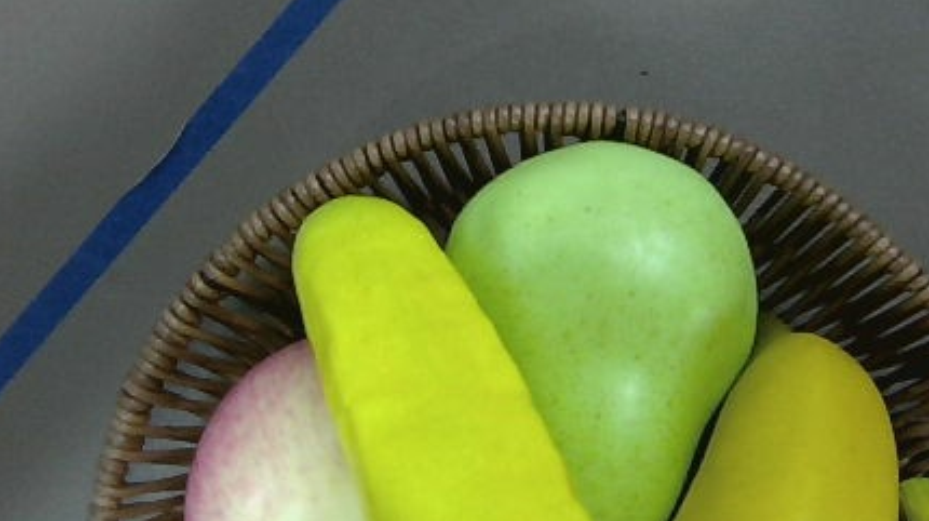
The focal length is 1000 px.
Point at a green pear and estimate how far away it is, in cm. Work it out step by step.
Position in the image: (606, 258)
Edges: (547, 151), (699, 438)
Span in pixels = √((699 − 547)² + (438 − 151)²) = 325 px
Physical span ≈ 7.0 cm
Depth = focal length × physical span ÷ span in pixels = 1000 × 7.0 ÷ 325 = 21.5 cm
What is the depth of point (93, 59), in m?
0.28
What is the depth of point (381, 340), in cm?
18.5
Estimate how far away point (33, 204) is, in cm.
28.6
